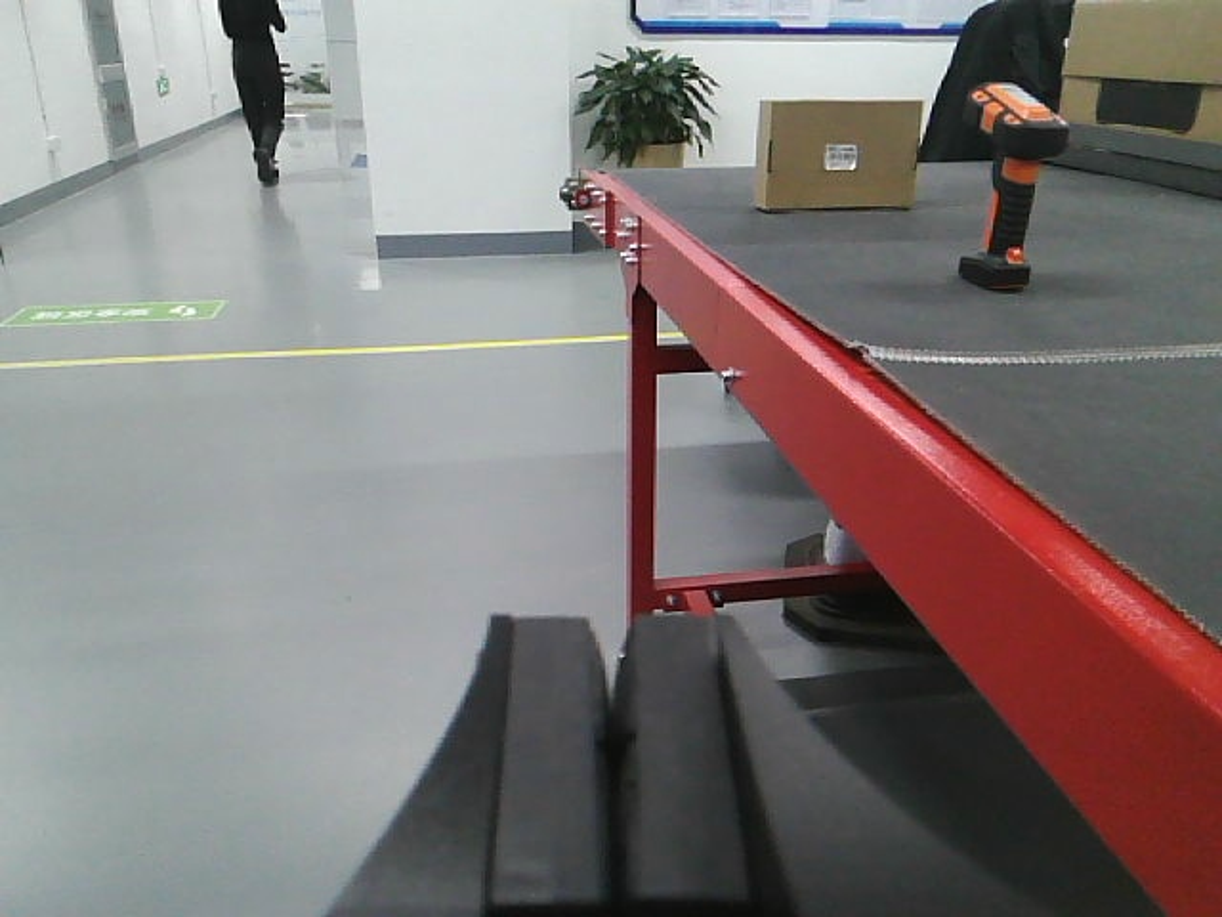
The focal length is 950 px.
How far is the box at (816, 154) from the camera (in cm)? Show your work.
Real span ≈ 22.4 cm
Edges: (757, 154), (915, 154)
Span in pixels = 915 − 757 = 158 px
Depth = focal length × real span / span in pixels = 950 × 22.4 / 158 = 134.7 cm
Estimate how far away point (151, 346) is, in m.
3.170
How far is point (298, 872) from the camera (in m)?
1.208
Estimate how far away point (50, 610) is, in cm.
174.5
